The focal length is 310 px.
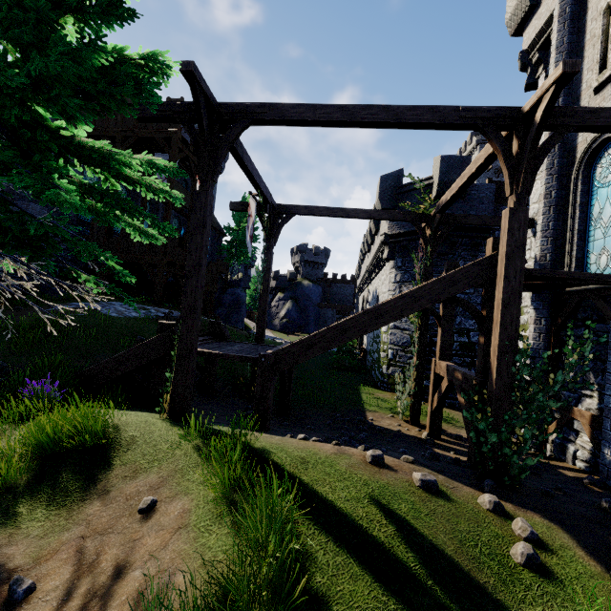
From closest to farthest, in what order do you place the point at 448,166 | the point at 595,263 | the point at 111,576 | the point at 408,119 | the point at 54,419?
the point at 111,576 → the point at 54,419 → the point at 408,119 → the point at 595,263 → the point at 448,166

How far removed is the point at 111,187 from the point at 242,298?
35889 millimetres

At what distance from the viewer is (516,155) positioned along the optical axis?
18.6 feet

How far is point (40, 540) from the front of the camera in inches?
137

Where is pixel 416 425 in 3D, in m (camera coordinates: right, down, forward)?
(4.05, 4.37, 11.13)

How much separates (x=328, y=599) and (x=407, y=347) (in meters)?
14.0

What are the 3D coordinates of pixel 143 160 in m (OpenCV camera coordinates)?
(-2.22, -1.98, 4.19)

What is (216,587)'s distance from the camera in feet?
9.08

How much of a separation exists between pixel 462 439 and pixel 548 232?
704 centimetres

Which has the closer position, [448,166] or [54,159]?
[54,159]

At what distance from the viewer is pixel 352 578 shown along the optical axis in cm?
283

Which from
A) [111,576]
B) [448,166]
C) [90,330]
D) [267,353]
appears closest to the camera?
[111,576]

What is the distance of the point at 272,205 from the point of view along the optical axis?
38.3 ft

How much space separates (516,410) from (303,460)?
387 cm

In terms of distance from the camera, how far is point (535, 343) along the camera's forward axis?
30.8ft

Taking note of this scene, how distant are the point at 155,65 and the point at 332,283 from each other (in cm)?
6094

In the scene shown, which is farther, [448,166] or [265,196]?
[448,166]

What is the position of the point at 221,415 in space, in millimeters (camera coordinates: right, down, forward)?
(-2309, 3048, 8445)

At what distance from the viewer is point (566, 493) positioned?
5.51m

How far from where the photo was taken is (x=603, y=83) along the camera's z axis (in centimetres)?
821

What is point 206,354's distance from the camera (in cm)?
764

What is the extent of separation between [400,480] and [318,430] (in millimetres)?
4887

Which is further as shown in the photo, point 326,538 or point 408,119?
point 408,119
